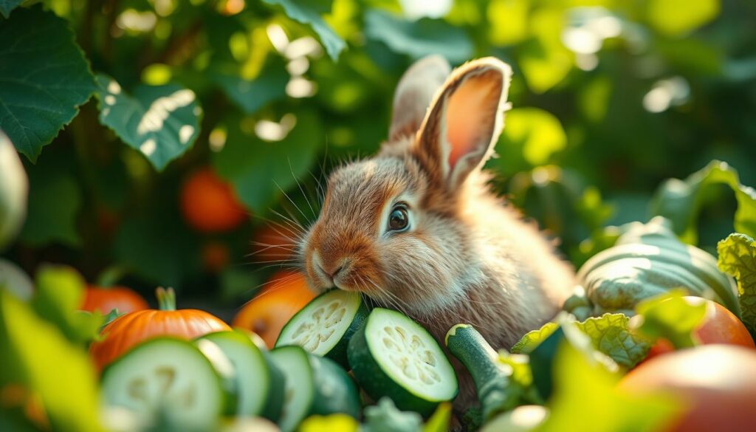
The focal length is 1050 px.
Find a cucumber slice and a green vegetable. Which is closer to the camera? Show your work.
Cucumber slice: pixel (401, 362), depth ≈ 53.4 cm
Green vegetable: pixel (652, 270), depth ≈ 60.1 cm
Compare the depths: 53.4 < 60.1
Closer: cucumber slice
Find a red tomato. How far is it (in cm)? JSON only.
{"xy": [113, 300], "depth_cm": 68.9}
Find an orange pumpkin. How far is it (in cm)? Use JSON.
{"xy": [153, 328], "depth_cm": 55.3}
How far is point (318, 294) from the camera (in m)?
0.611
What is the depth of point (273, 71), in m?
0.758
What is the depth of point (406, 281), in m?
0.584
